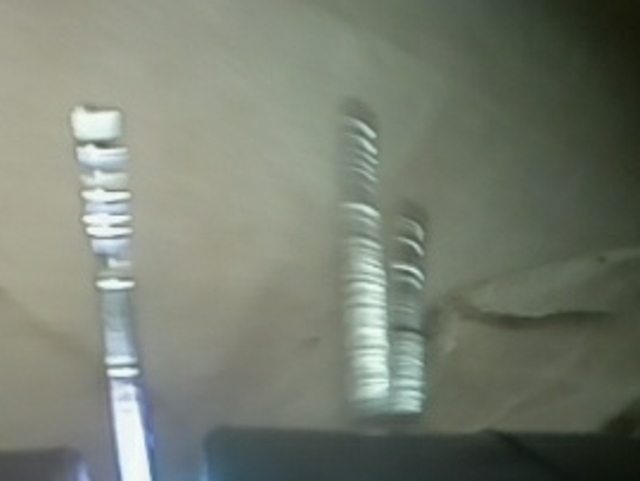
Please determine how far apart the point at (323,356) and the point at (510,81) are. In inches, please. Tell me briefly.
It's about 1.9 inches.

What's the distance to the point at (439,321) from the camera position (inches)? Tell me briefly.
Close to 4.7 inches.

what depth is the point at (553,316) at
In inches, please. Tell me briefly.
Roughly 4.7 inches from the viewpoint.

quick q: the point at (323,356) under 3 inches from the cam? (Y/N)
N.

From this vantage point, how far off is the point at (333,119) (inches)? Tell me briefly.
4.7 inches.

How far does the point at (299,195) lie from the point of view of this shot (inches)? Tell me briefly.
4.7 inches or so.

